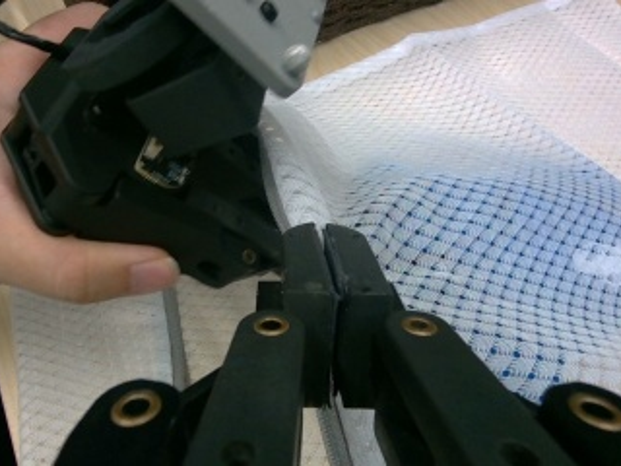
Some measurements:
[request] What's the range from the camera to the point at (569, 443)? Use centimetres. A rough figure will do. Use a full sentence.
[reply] In camera coordinates, the point at (569, 443) has a depth of 5 centimetres.
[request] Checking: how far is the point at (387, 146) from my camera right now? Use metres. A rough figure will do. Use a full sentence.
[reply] The estimated depth of the point at (387, 146) from the camera is 0.27 metres.
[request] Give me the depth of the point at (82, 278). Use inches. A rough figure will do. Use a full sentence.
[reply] The point at (82, 278) is at a depth of 5 inches.
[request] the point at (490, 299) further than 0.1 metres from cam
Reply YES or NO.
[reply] YES
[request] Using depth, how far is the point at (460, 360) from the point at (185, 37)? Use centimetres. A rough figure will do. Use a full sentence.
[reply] The distance from the point at (460, 360) to the point at (185, 37) is 9 centimetres.
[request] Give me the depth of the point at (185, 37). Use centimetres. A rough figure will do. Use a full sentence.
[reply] In camera coordinates, the point at (185, 37) has a depth of 9 centimetres.
